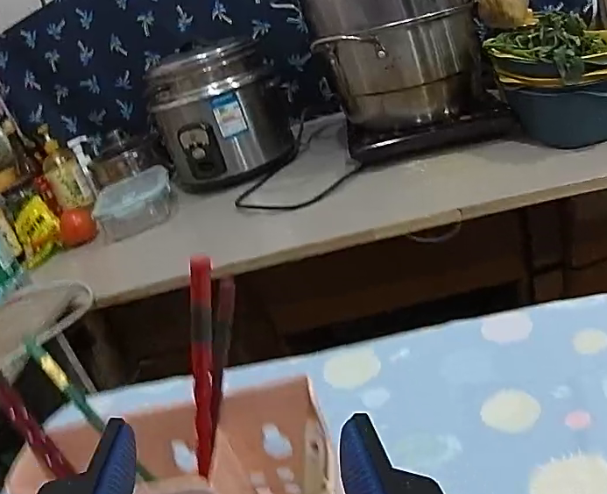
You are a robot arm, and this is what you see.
Operator: For this image, determine the depth of the spot at pixel [73, 443]. (in m)
Robot: 0.306
Operator: Please tell me the depth of the red chopstick at [204, 359] as seen from the camera. (in m)
Robot: 0.259
Operator: The spot at pixel [253, 182] is how far from the camera (m)?
Robot: 0.998
Operator: Which lies at a shorter distance from the camera: the spot at pixel [49, 397] or the spot at pixel [112, 166]?
Robot: spot at pixel [49, 397]
Operator: What's the depth to the spot at pixel [20, 36] (m)?
Robot: 1.153
